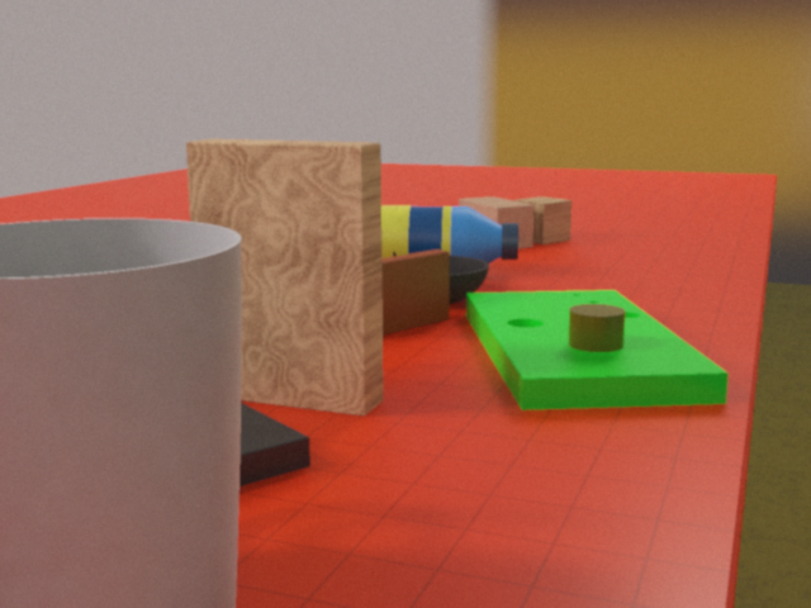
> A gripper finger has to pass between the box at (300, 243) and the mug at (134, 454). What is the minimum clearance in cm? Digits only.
11.0
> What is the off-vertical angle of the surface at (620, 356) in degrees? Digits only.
88
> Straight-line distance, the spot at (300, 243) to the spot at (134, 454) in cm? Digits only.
22.7
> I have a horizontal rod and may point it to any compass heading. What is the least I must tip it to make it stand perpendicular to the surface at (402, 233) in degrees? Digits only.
21
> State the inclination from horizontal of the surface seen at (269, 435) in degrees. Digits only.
0
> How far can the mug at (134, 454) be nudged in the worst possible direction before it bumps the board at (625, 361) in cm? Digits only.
17.1
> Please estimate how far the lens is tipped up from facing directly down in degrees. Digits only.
77
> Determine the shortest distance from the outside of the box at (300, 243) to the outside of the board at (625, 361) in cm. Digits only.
6.6
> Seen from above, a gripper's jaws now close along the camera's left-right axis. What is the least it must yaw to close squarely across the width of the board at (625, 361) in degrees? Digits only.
5
